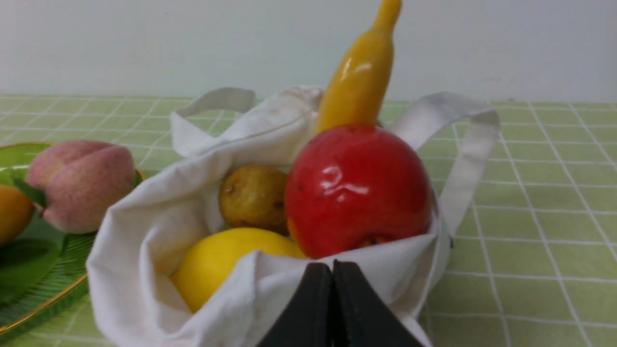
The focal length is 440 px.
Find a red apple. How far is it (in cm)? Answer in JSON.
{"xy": [358, 193], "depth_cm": 20.7}
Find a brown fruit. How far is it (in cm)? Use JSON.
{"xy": [251, 193], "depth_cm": 28.8}
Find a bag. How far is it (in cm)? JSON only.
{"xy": [166, 216], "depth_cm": 27.2}
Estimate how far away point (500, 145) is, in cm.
48.3
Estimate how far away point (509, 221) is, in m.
0.382
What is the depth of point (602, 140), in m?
0.484
